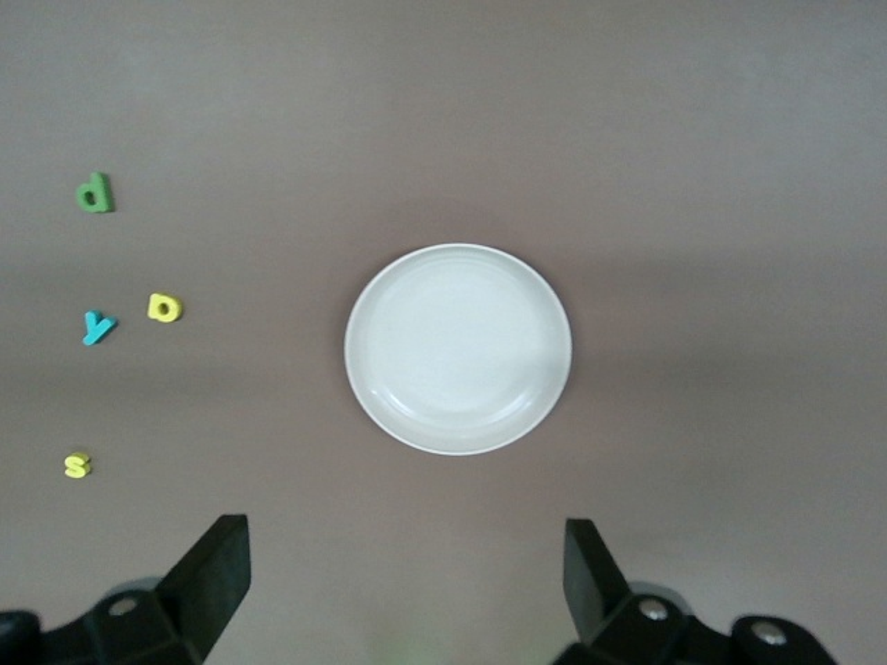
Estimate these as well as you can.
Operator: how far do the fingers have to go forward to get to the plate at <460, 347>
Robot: 0.331 m
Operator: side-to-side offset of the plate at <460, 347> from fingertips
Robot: Right 0.027 m
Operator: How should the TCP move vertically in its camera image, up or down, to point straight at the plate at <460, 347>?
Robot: Up
